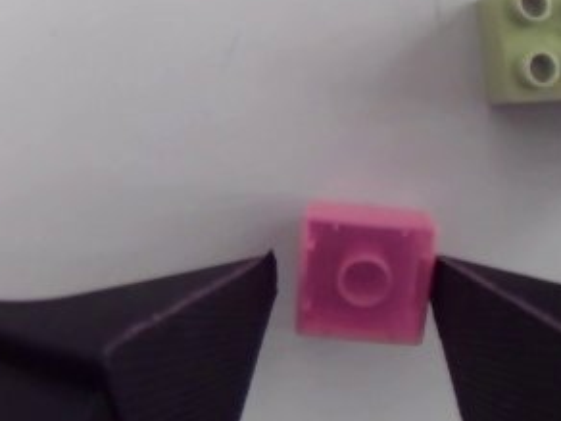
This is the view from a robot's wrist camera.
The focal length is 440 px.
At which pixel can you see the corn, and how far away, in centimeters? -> The camera can't see the corn from here.
Report the depth value at the spot at pixel [506, 127]. -> 10.8 cm
Looking at this photo, is the pink brick farther from the camera than the spot at pixel [52, 231]? Write 1 for yes and 0 for no. -> 0
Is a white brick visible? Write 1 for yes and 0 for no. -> 0
